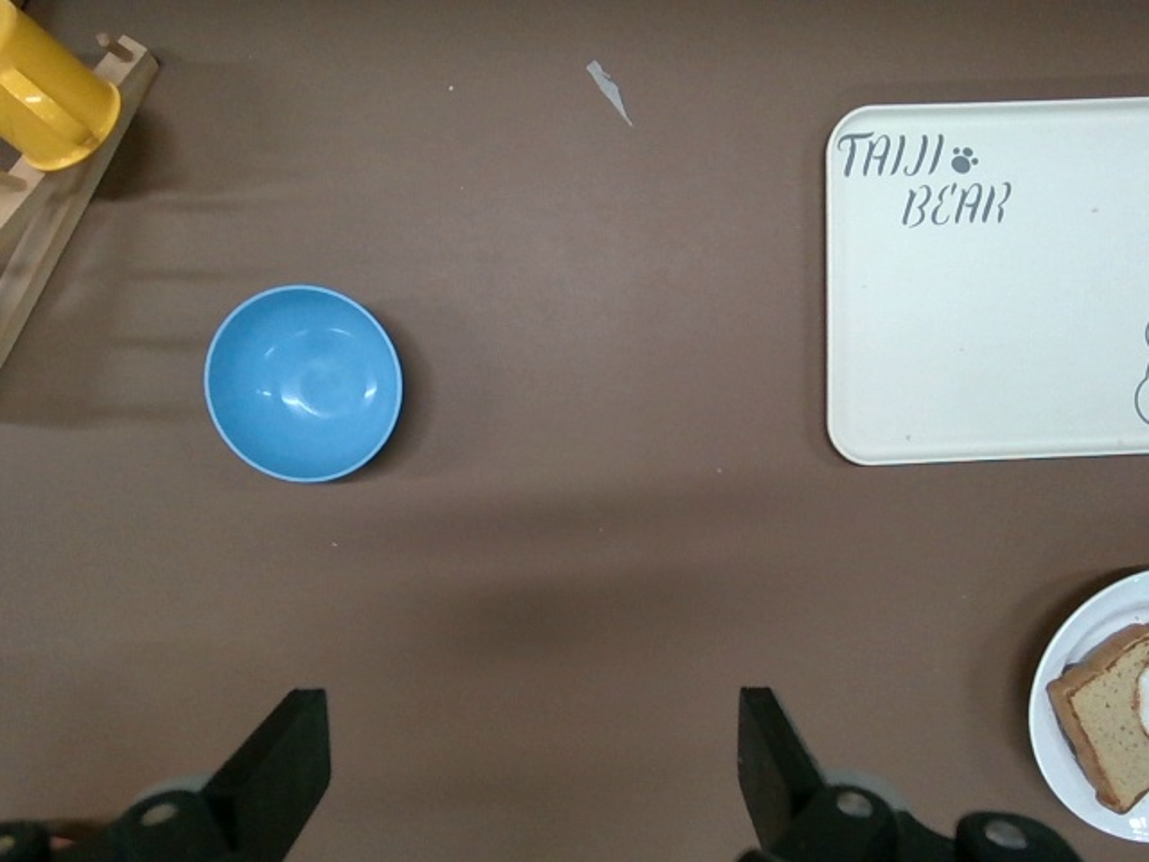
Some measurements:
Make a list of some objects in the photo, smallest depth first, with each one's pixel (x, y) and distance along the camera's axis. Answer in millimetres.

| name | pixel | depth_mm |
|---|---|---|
| yellow mug | [56, 112] | 408 |
| wooden mug rack | [40, 212] | 486 |
| blue bowl | [302, 383] | 510 |
| white rectangular tray | [988, 263] | 522 |
| bread slice | [1096, 701] | 525 |
| white plate | [1112, 819] | 541 |

